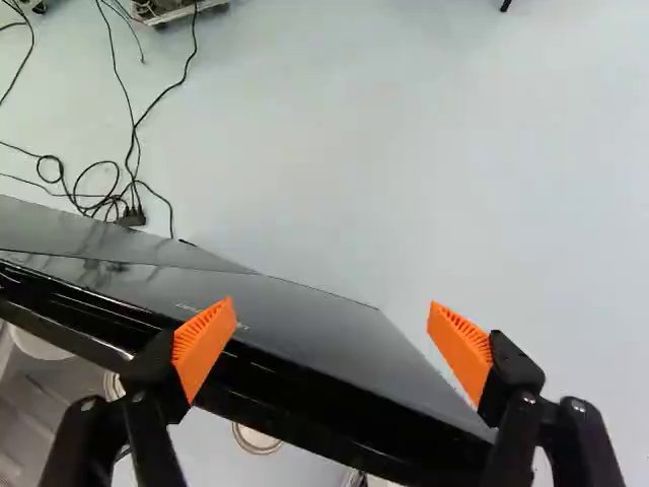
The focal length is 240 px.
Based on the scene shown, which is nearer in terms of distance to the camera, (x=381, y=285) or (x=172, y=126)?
(x=381, y=285)

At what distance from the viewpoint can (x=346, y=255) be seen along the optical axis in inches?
37.93

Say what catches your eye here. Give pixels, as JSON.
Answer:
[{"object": "glossy black outer panel", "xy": [314, 330]}]

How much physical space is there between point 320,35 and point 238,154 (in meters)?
0.674

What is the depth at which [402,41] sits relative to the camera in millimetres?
1060

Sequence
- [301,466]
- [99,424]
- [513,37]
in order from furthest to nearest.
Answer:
[513,37] > [301,466] > [99,424]

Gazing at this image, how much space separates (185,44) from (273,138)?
27.76 inches

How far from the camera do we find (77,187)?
1119 millimetres

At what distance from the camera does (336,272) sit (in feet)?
3.138

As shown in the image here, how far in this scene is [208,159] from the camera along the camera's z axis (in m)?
1.075

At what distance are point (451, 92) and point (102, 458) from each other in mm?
1330

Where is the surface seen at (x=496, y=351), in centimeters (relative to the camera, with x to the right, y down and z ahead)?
(8.5, 5.1, 12.6)

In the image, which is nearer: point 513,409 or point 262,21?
point 513,409

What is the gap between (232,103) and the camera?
1.098 meters

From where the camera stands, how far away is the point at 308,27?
111.0cm

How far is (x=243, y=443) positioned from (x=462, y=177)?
1.308 meters

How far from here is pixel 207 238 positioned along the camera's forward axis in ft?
3.377

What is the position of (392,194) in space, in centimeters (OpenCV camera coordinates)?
(23.7, -24.1, 98.4)
